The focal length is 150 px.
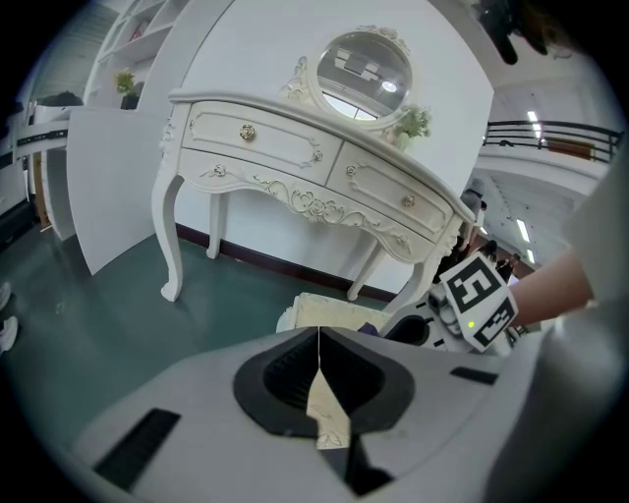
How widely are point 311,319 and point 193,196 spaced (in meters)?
0.987

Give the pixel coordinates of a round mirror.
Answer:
(366, 68)

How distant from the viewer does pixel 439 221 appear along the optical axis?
35.2cm

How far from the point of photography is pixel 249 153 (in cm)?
28.1

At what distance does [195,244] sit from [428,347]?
3.904 ft

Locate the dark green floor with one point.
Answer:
(88, 315)

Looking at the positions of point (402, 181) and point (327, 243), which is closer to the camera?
point (402, 181)

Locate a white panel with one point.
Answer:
(107, 187)

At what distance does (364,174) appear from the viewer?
1.059ft

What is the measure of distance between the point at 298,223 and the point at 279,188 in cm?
50.3

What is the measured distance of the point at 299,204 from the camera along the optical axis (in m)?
0.349

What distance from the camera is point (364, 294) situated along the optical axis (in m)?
1.064

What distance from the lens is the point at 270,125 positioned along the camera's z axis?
257mm

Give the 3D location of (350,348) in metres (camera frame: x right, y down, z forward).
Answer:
(0.018, 0.052, 0.071)

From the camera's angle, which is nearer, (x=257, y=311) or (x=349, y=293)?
(x=257, y=311)

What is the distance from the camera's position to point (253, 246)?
0.883 m

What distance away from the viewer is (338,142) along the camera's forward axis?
0.293 m

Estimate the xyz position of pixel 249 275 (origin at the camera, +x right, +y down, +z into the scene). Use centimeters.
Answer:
(-40.1, 14.3, 83.5)

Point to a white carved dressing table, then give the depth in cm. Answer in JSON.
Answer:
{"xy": [294, 162], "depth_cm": 30.7}

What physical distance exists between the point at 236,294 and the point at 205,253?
371 mm
